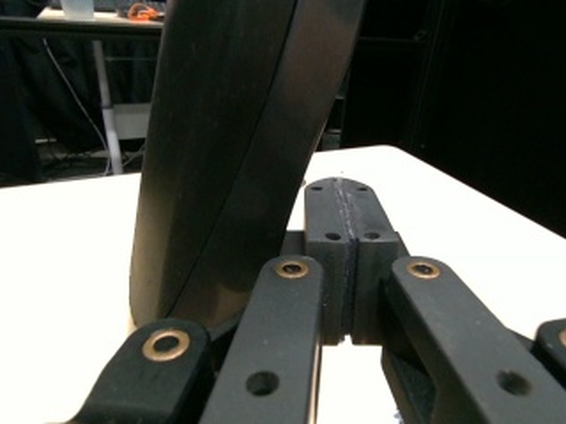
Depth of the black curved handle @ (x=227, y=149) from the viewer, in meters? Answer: 0.082 m, roughly.
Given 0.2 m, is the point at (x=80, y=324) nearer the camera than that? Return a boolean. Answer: false
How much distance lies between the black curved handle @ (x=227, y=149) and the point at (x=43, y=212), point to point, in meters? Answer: It's about 0.425 m.
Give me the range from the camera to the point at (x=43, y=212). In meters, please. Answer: Somewhere near 0.429 m.
